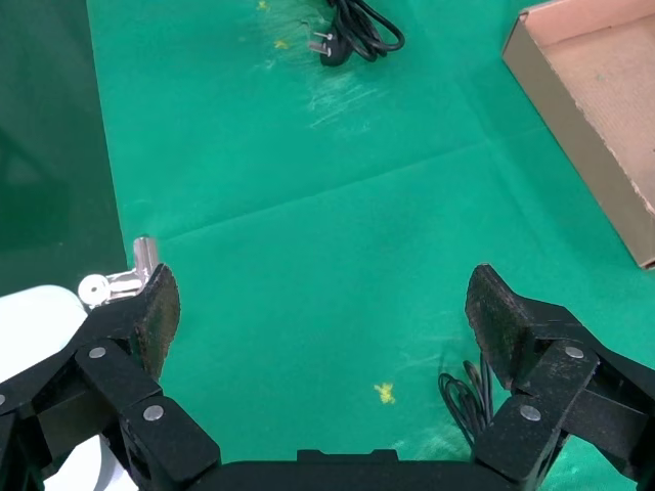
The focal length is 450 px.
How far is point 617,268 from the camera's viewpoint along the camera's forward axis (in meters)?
0.382

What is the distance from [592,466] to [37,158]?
4.954ft

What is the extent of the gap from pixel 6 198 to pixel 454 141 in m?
1.335

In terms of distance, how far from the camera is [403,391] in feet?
1.085

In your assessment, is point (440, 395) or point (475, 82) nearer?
point (440, 395)

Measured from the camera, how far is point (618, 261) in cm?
38.4

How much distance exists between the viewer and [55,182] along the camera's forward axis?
4.159ft

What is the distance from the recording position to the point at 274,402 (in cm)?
32.0

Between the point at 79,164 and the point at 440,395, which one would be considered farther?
the point at 79,164

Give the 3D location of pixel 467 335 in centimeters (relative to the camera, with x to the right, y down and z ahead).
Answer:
(10.7, 6.9, 35.2)

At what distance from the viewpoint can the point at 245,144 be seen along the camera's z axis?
1.337ft

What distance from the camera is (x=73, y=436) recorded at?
91 millimetres

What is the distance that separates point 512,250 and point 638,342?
11.3cm

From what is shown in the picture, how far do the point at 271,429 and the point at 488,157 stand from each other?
0.981 feet

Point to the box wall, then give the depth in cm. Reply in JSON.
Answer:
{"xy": [593, 164], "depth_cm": 39.3}

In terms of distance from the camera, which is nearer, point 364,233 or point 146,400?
point 146,400

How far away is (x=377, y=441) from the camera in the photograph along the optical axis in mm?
315

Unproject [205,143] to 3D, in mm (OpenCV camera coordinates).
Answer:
(-113, -94, 405)
